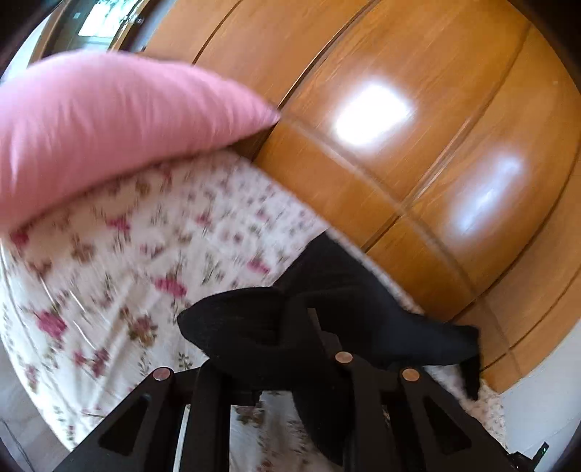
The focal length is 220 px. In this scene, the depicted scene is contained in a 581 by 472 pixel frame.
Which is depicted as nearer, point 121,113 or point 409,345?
point 121,113

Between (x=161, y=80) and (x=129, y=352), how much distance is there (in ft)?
1.026

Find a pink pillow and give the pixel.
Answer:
(109, 127)

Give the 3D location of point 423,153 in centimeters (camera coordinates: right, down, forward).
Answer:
(32.1, -22.9, 41.1)

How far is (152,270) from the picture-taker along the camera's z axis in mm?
174

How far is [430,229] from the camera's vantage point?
474 mm

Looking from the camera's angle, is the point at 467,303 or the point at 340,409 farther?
the point at 467,303

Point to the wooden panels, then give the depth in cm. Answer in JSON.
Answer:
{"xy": [418, 182], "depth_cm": 44.4}

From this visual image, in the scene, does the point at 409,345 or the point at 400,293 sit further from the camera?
the point at 400,293

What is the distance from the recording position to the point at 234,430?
11.7 cm

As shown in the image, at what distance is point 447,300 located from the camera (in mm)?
517

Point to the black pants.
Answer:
(349,291)

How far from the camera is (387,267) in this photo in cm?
54.8

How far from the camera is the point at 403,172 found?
449mm

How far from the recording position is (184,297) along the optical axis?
17.9cm

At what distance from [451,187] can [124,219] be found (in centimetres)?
62.4

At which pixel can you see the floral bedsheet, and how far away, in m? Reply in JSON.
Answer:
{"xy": [120, 254], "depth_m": 0.159}

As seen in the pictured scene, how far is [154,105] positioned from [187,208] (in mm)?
142

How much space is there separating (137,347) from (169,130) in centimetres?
24.8

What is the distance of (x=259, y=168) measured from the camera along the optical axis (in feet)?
1.829

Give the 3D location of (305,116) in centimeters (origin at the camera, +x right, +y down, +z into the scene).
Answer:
(4.6, -32.9, 47.0)
